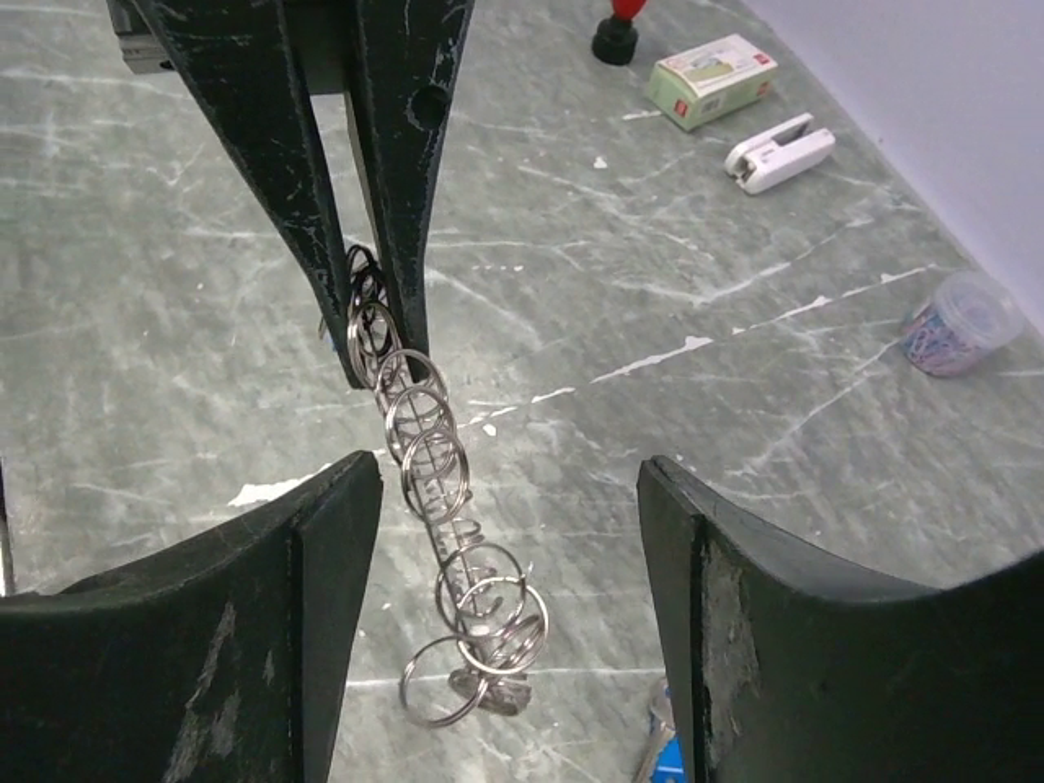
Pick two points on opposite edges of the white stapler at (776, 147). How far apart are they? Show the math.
Physical span ≈ 4.2 cm
Opposite edges: (768, 130), (791, 176)
Span in pixels = √((791 - 768)² + (176 - 130)²) = 51 px
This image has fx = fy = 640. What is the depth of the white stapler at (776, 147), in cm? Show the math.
Distance from the camera = focal length · physical span / span in pixels = 640 · 4.2 / 51 = 52.7 cm
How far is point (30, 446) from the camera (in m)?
0.345
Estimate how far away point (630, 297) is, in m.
0.465
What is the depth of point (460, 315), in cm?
43.2
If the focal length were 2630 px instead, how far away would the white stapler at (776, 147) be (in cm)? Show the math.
Distance from the camera = focal length · physical span / span in pixels = 2630 · 4.2 / 51 = 216.6 cm
